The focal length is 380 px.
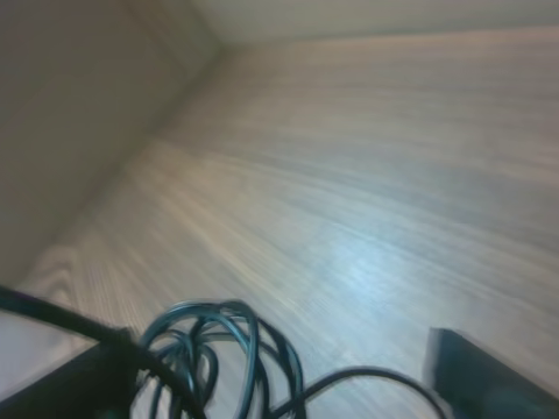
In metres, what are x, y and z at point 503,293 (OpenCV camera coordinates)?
(0.155, 0.058, 0.254)

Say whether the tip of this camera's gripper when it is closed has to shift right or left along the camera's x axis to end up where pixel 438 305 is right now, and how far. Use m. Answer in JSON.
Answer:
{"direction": "right", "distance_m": 0.116}

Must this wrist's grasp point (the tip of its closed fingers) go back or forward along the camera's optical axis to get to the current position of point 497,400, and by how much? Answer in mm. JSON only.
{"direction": "back", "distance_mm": 29}

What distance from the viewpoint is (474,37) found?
16.41 inches

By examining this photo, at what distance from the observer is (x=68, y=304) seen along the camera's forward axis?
616 millimetres

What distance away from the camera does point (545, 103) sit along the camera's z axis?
12.54 inches

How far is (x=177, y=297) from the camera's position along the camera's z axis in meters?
0.461

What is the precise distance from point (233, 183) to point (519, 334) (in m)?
0.388

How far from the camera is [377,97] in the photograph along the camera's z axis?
0.456 m

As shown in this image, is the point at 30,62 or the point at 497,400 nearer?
the point at 497,400

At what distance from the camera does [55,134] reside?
77.0 cm

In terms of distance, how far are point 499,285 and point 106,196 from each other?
2.422 ft

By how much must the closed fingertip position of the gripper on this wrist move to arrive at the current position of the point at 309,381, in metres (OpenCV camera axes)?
(0.021, 0.103, 0.207)

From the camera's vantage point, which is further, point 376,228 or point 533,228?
point 376,228

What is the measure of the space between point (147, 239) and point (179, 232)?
0.250 ft

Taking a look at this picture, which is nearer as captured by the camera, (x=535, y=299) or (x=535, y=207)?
(x=535, y=299)

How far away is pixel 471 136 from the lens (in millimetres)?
344

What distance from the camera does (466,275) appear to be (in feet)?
0.906

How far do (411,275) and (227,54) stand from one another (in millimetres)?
718

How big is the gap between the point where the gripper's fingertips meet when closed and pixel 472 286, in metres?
0.223

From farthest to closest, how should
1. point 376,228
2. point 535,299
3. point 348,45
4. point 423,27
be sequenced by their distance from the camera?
point 348,45, point 423,27, point 376,228, point 535,299

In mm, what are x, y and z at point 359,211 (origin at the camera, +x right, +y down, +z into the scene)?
(79, 2, 372)

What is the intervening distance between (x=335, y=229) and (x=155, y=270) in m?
0.278

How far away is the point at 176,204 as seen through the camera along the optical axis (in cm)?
59.5

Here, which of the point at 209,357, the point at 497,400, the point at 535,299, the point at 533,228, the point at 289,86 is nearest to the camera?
the point at 497,400

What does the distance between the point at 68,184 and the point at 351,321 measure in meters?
0.725

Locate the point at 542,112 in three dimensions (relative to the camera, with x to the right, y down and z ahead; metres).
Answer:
(0.227, -0.084, 0.316)
